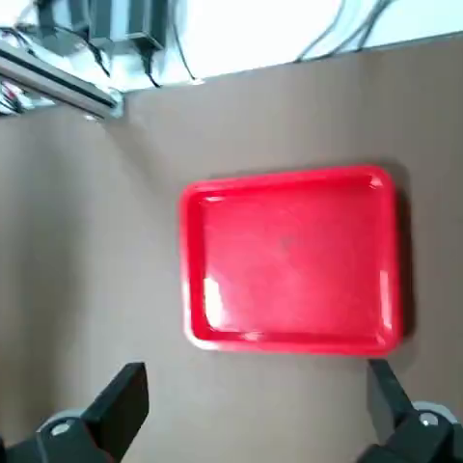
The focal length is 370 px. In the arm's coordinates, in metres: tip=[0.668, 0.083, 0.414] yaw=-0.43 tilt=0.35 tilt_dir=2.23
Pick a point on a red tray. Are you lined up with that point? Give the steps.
Red tray: pixel (289, 255)
Going straight down, the gripper lands at: (363, 282)
Offset right in the picture ~ -0.111 m
Offset up in the picture ~ 0.040 m
Picture right, in the arm's axes = (cos(yaw), sin(yaw)) = (cos(-0.43), sin(-0.43)) = (0.909, -0.417)
Picture up, in the arm's axes = (-sin(yaw), cos(yaw)) = (0.417, 0.909)
Move = offset right * picture right + offset up * picture up = -0.111 * (0.909, -0.417) + 0.040 * (0.417, 0.909) = (-0.084, 0.083) m
New position = tip + move = (0.668, 0.083) + (-0.084, 0.083) = (0.584, 0.166) m
Length of the move = sqrt((-0.084)**2 + 0.083**2) = 0.118 m
Lined up (within 0.02 m)? 0.118 >= 0.02, so no
